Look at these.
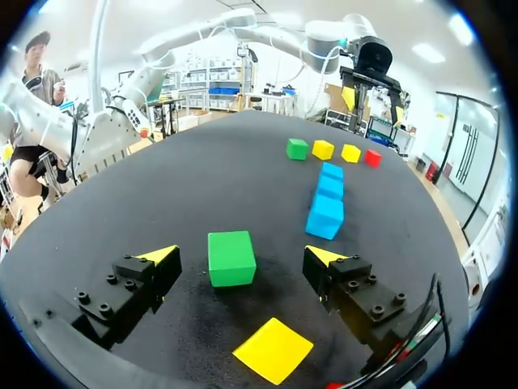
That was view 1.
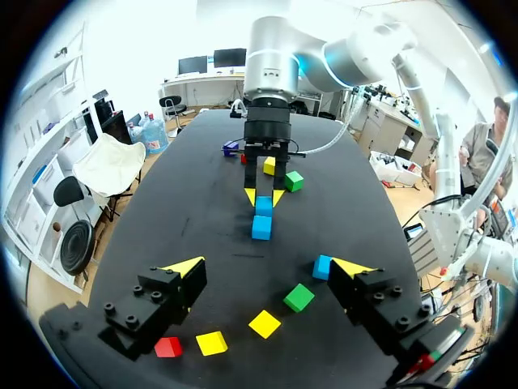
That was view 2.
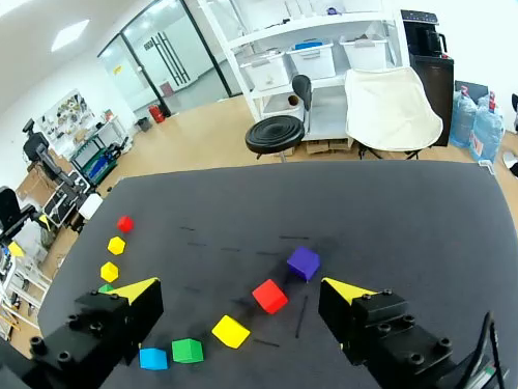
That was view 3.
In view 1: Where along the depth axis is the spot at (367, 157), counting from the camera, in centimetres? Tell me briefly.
33.3 cm.
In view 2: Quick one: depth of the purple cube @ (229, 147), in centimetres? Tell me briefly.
I'd estimate 43.2 cm.
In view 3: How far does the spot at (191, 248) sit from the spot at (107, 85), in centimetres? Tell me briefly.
It comes to 541.8 cm.
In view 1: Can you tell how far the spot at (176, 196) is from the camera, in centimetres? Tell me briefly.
19.2 cm or so.
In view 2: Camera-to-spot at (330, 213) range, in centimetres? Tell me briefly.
The spot at (330, 213) sits about 34.7 cm away.
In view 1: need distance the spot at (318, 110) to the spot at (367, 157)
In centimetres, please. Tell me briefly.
roughly 390.5 cm
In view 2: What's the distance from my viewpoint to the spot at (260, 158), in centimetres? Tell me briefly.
Depth: 46.0 cm.
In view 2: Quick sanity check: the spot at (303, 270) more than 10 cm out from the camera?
Yes
